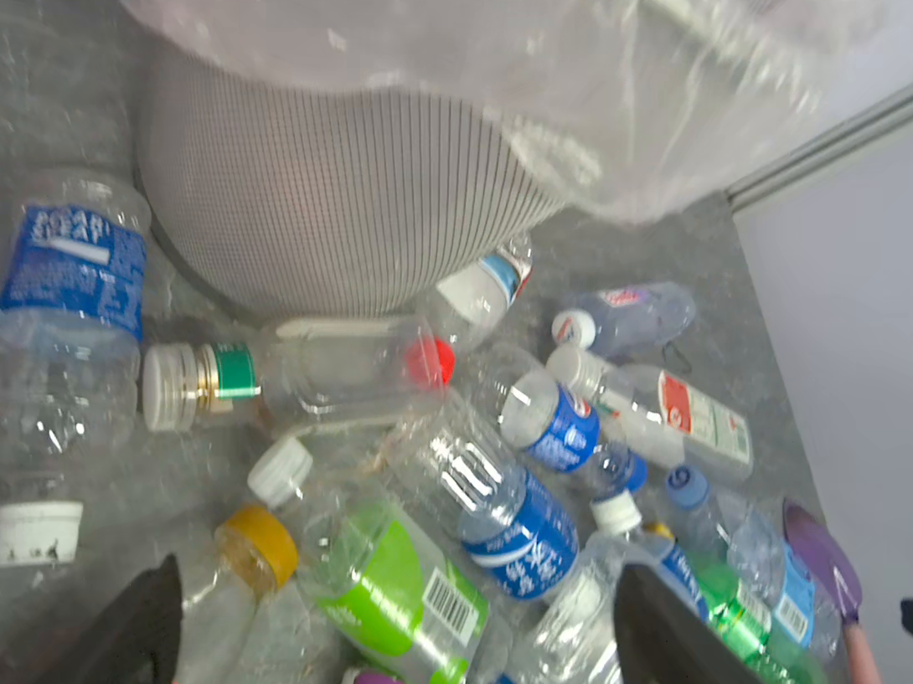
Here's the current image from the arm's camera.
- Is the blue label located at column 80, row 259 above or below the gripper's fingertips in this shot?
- Above
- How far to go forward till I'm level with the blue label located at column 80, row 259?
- 17.3cm
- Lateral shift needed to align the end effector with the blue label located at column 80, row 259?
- Left 13.4cm
